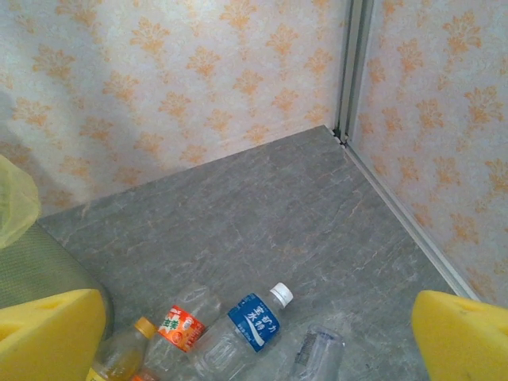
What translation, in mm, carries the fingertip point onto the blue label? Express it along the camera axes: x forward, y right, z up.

(315, -6, -136)

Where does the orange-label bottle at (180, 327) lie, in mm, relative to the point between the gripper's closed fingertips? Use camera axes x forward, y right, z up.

(322, -103, -152)

